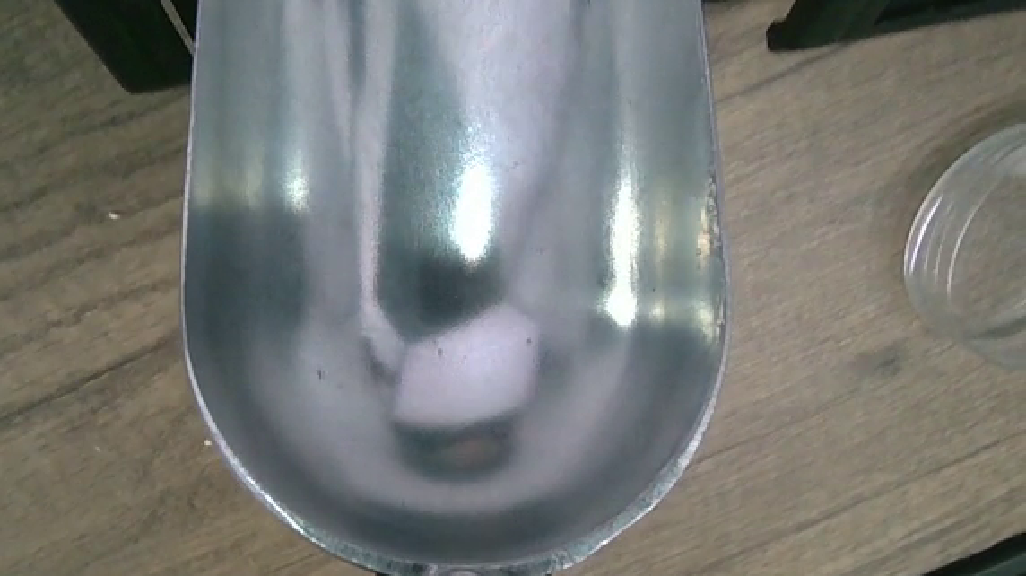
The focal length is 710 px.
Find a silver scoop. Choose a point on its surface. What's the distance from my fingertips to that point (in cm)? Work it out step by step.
Where the fingertips would meet: pixel (463, 574), depth ≈ 9.5 cm
Silver scoop: pixel (452, 151), depth ≈ 9.4 cm
Forward = object depth - fingertip depth = 9.4 - 9.5 = -0.1 cm
Right of the fingertips ≈ -0.1 cm
Down from the fingertips ≈ -5.7 cm
Straight-line distance = sqrt(forward^2 + right^2 + down^2) = sqrt((-0.1)^2 + (-0.1)^2 + (-5.7)^2) = 5.7 cm
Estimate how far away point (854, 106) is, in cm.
17.5
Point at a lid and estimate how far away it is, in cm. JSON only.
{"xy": [976, 241], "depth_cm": 19.1}
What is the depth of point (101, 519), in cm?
19.4
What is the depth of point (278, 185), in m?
0.088
